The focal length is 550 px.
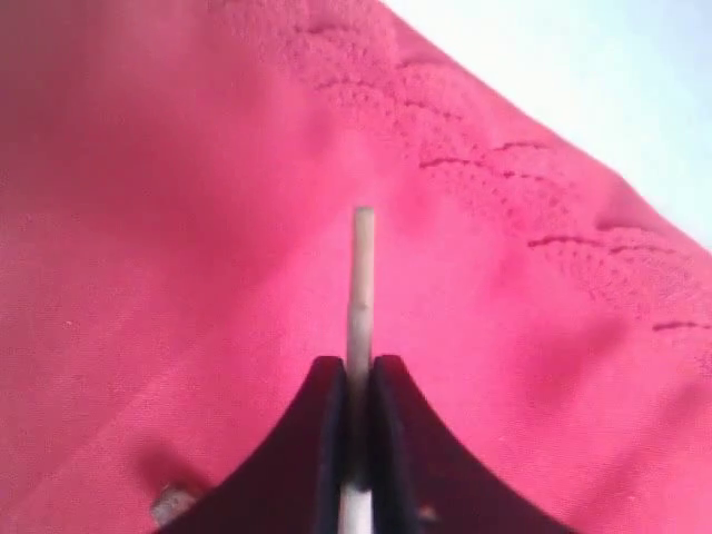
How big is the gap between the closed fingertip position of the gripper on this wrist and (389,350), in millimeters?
38

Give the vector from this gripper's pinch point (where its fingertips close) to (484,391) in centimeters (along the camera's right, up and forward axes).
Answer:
(3.5, -0.7, 3.3)

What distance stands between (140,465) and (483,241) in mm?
119

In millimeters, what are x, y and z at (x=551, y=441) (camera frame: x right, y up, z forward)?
(54, -54, 151)

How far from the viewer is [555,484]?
5.95 inches

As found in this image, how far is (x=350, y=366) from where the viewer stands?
109 millimetres

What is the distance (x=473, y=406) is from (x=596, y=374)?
34 mm

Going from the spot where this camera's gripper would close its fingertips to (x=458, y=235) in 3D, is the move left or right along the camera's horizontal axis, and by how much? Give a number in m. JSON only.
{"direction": "right", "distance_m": 0.028}

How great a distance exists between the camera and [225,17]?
15.5 centimetres

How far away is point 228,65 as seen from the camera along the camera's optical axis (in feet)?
0.51

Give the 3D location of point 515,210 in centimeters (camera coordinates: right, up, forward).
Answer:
(4.4, 0.9, 15.0)

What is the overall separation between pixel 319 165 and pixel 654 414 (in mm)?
113

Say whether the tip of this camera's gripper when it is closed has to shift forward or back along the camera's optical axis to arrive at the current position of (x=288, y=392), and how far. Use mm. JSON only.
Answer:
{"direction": "forward", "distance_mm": 41}

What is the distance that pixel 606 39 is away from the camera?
159 mm

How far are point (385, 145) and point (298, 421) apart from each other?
0.288 feet

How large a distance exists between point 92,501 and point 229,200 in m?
0.10

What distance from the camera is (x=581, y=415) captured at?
0.491 ft

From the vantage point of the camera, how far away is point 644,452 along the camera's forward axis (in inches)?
5.82

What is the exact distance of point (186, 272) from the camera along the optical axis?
0.16m

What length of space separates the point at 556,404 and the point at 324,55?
0.12 metres

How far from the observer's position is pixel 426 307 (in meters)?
0.15

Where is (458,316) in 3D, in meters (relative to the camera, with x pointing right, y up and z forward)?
(0.029, -0.020, 0.154)
